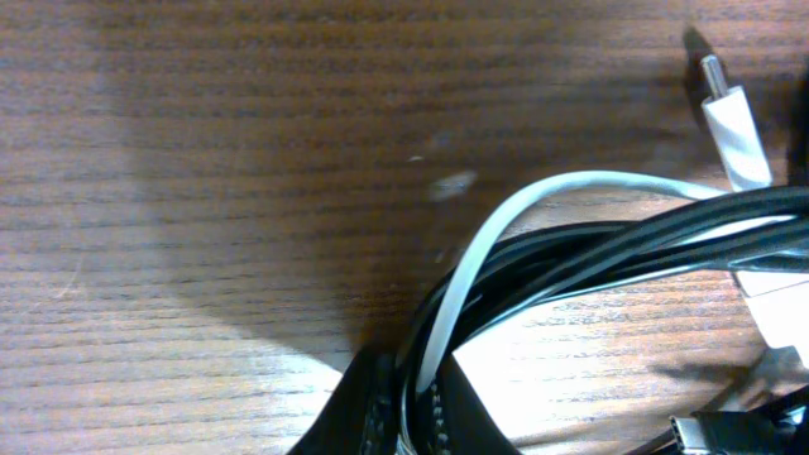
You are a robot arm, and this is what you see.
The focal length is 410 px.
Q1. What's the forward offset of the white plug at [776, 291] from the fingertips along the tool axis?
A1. roughly 0.006 metres

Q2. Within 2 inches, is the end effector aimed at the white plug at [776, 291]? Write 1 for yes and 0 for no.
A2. 0

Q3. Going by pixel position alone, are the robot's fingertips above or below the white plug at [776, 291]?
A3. below

